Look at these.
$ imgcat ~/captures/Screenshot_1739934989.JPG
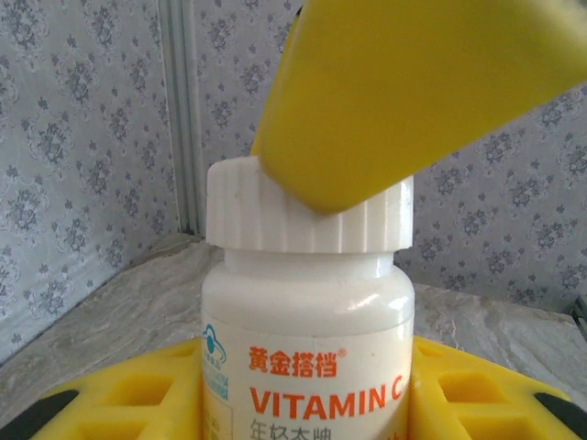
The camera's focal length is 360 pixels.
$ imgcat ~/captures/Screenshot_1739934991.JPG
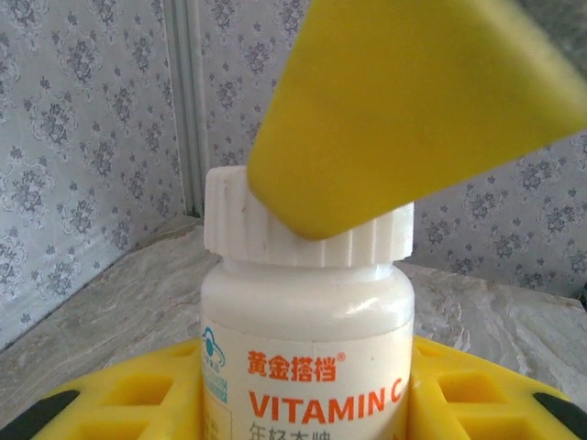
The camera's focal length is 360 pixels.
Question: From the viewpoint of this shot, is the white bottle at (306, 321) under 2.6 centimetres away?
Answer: no

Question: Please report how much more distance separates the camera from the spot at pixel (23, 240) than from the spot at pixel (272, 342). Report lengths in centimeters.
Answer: 36.1 centimetres

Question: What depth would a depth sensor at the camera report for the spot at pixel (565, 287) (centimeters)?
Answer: 61.7 centimetres

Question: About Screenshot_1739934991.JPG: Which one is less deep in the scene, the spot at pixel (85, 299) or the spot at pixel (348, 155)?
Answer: the spot at pixel (348, 155)

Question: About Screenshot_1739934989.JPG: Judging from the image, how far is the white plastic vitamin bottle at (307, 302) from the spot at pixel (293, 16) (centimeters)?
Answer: 59.4 centimetres

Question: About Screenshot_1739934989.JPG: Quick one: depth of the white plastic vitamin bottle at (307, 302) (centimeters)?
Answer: 5.8 centimetres

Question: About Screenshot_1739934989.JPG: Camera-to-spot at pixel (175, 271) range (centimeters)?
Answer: 59.8 centimetres

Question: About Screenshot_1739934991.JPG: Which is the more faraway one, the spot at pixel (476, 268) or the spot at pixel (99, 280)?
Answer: the spot at pixel (476, 268)

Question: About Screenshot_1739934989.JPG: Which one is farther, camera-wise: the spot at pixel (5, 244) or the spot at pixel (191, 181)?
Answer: the spot at pixel (191, 181)

